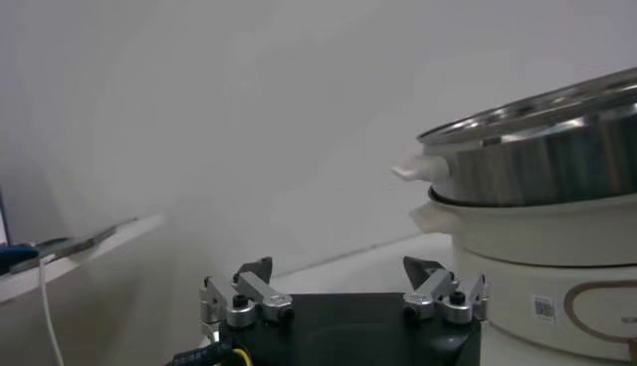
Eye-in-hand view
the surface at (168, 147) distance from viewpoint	699 mm
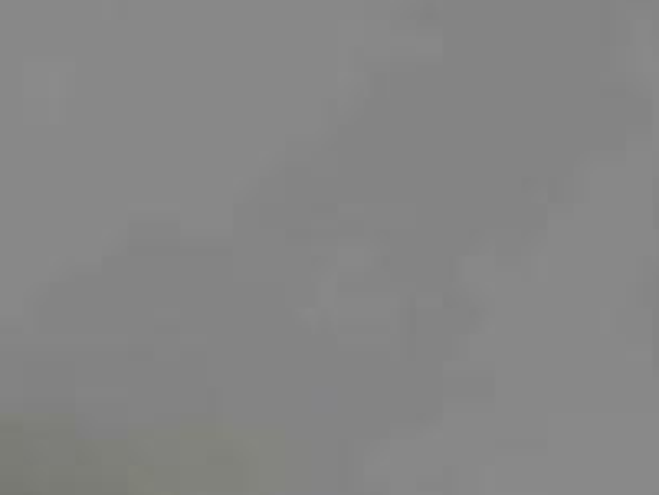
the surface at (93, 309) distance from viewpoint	705 mm
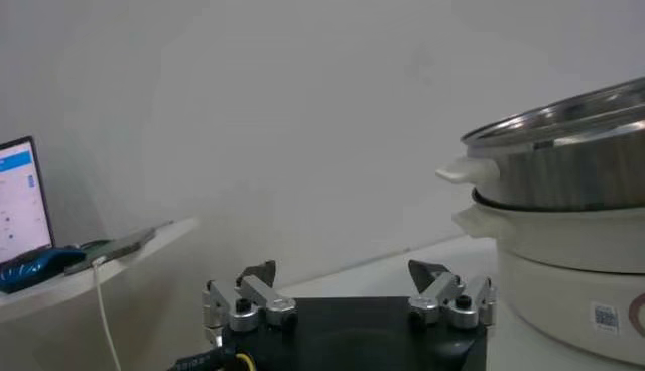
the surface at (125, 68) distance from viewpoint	707 mm
